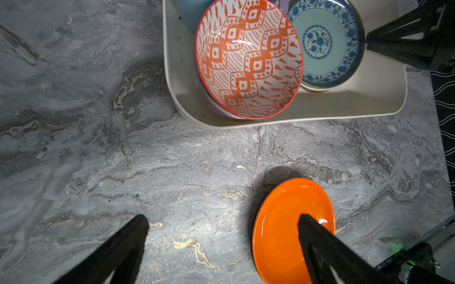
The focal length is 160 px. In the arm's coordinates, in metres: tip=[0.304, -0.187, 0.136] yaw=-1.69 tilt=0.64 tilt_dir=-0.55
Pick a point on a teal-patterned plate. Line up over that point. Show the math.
Teal-patterned plate: at (326, 21)
Where the gripper would land: (193, 183)
Gap right in the image: about 0.216 m
Gap up in the image: about 0.246 m
Image right, in the arm's axes = (cos(yaw), sin(yaw)) = (cos(-1.69), sin(-1.69)) = (-0.119, -0.993)
Image up, in the arm's axes = (-sin(yaw), cos(yaw)) = (0.993, -0.119)
Move = gap right * image right + gap up * image up = 0.216 * (-0.119, -0.993) + 0.246 * (0.993, -0.119) = (0.219, -0.244) m
New position = tip + move = (0.304, -0.187) + (0.219, -0.244) = (0.523, -0.431) m
Distance to move = sqrt(0.219^2 + (-0.244)^2) = 0.328 m
Lined up to begin with (within 0.02 m)? 0.328 >= 0.02, so no
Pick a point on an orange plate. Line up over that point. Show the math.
Orange plate: at (299, 196)
Where the gripper would land: (193, 183)
Gap right in the image: about 0.165 m
Gap up in the image: about -0.028 m
Image right, in the arm's axes = (cos(yaw), sin(yaw)) = (cos(-1.69), sin(-1.69)) = (-0.119, -0.993)
Image up, in the arm's axes = (-sin(yaw), cos(yaw)) = (0.993, -0.119)
Move = gap right * image right + gap up * image up = 0.165 * (-0.119, -0.993) + (-0.028) * (0.993, -0.119) = (-0.047, -0.161) m
New position = tip + move = (0.304, -0.187) + (-0.047, -0.161) = (0.257, -0.348) m
Distance to move = sqrt((-0.047)^2 + (-0.161)^2) = 0.168 m
Lined up to begin with (within 0.02 m)? 0.168 >= 0.02, so no
